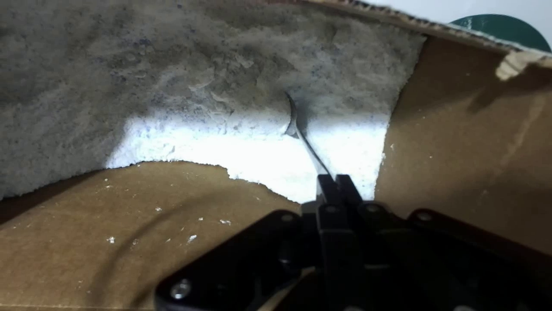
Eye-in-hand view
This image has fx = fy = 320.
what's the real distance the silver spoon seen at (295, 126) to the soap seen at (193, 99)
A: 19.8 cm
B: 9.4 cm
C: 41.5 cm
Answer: B
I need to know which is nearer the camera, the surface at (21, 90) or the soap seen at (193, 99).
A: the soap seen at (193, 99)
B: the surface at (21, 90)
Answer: B
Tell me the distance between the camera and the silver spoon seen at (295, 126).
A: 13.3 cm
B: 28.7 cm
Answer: B
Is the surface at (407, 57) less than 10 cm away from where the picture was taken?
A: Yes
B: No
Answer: B
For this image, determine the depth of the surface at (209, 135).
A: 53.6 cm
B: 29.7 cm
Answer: B
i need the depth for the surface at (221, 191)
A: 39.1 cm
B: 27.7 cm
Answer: B
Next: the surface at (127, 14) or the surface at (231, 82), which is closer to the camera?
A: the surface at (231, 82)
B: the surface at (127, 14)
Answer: B
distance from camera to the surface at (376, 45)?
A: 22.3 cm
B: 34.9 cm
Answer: A
